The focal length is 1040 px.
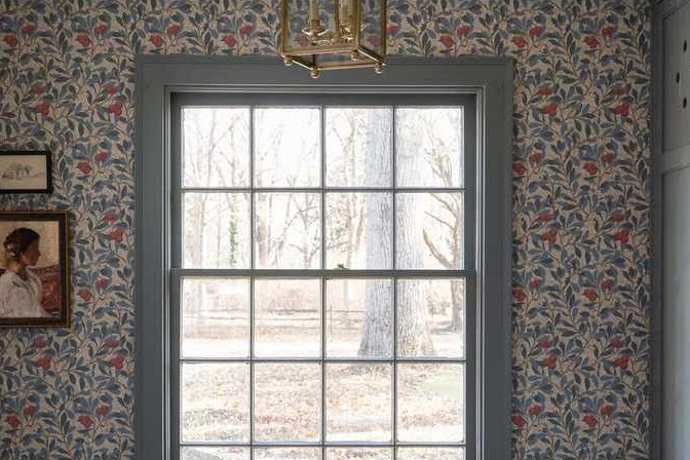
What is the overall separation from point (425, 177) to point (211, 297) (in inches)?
42.2

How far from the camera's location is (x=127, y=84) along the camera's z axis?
4.41 metres

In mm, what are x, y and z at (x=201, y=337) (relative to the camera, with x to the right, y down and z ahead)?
(-624, 467, 4479)

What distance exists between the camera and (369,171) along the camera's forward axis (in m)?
4.57

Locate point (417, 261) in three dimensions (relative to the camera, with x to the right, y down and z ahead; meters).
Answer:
(0.31, 0.14, 4.53)

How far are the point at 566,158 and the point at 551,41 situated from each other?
0.50 m

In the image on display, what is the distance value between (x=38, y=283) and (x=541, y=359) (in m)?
2.15

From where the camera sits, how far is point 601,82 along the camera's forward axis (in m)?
4.50

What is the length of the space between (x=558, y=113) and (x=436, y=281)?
2.86 ft

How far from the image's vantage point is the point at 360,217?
454cm

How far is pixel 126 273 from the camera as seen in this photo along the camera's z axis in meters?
4.36

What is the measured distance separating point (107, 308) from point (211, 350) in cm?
48

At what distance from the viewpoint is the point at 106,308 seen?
4340 millimetres

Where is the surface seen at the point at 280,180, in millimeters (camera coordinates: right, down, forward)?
(-280, -212, 4550)

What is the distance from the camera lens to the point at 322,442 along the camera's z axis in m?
4.44

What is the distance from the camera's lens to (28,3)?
443 centimetres

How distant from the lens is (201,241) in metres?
4.52

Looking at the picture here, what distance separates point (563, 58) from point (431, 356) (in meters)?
1.38
